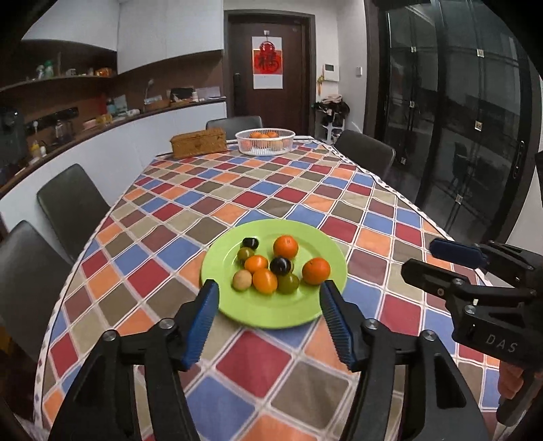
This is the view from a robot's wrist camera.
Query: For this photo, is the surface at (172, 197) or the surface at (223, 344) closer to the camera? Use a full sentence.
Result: Measured from the camera, the closer of the surface at (172, 197) and the surface at (223, 344) is the surface at (223, 344).
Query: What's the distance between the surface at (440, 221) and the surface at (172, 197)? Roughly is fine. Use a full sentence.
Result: The Euclidean distance from the surface at (440, 221) to the surface at (172, 197) measures 1.6 meters.
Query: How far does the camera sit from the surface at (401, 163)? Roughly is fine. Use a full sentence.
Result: The surface at (401, 163) lies at roughly 1.5 meters from the camera.
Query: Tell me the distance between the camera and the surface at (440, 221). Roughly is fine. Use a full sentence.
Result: Measured from the camera, the surface at (440, 221) is 1.1 meters away.
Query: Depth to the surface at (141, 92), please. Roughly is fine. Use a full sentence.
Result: From where the picture was taken, the surface at (141, 92) is about 1.5 meters away.
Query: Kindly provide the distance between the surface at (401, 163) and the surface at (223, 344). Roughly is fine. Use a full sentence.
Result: The direct distance between the surface at (401, 163) and the surface at (223, 344) works out to 1.9 meters.
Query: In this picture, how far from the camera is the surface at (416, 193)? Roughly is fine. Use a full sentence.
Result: The z-distance from the camera to the surface at (416, 193) is 1.4 meters.
